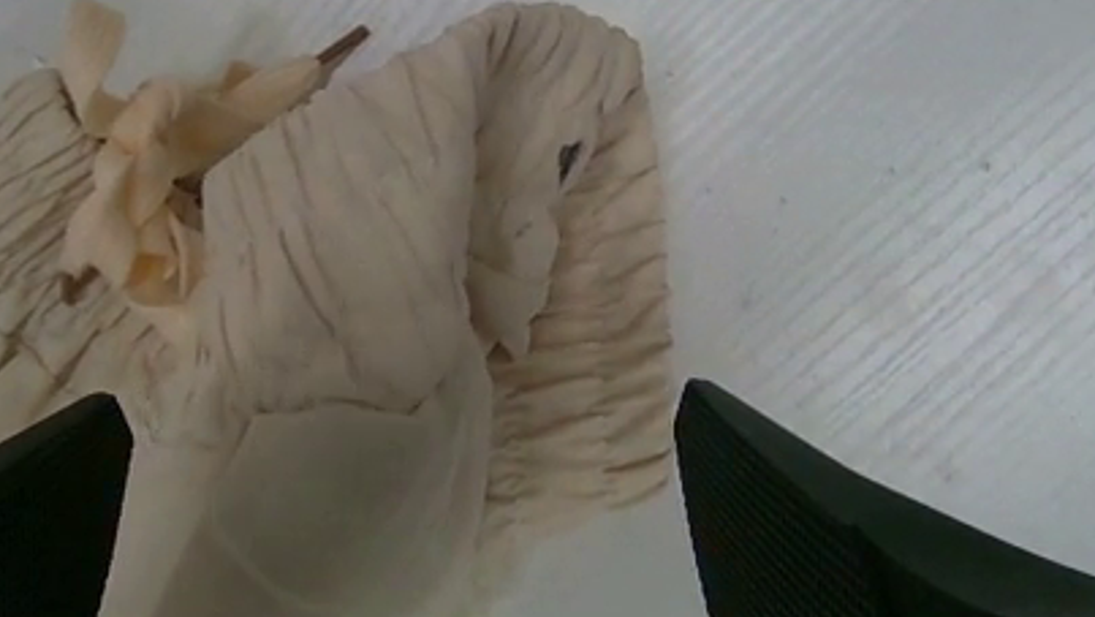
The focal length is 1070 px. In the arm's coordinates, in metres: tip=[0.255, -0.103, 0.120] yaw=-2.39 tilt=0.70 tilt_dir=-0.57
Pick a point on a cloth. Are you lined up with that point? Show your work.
Cloth: pixel (403, 371)
Going straight down, the gripper lands at: (406, 401)
Gap right in the image ≈ 0.000 m
Gap up in the image ≈ 0.004 m
Image right, in the arm's axes = (cos(yaw), sin(yaw)) = (cos(-2.39), sin(-2.39)) = (-0.731, -0.683)
Image up, in the arm's axes = (-sin(yaw), cos(yaw)) = (0.683, -0.731)
Move = gap right · image right + gap up · image up = 0.000 · (-0.731, -0.683) + 0.004 · (0.683, -0.731) = (0.003, -0.003) m
Target = tip + move = (0.255, -0.103) + (0.003, -0.003) = (0.258, -0.106) m
Distance to move = √(0.003² + (-0.003)²) = 0.004 m
Lined up (within 0.02 m)? 0.004 < 0.02, so yes
